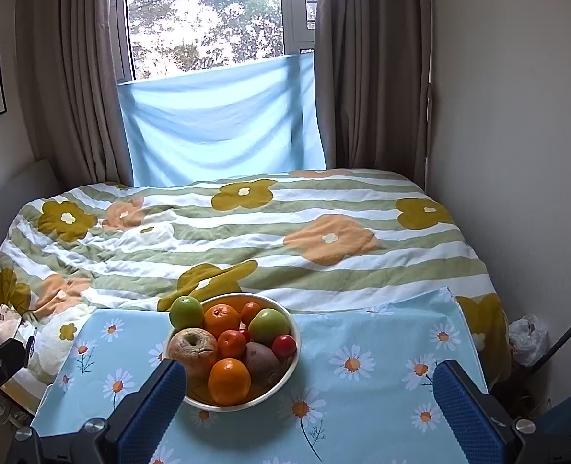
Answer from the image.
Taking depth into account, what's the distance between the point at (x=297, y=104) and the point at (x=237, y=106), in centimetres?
Around 31.7 cm
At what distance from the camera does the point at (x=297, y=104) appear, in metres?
Around 1.503 m
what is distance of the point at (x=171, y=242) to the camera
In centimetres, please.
Around 102.0 cm
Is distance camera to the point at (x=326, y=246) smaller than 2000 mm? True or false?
True
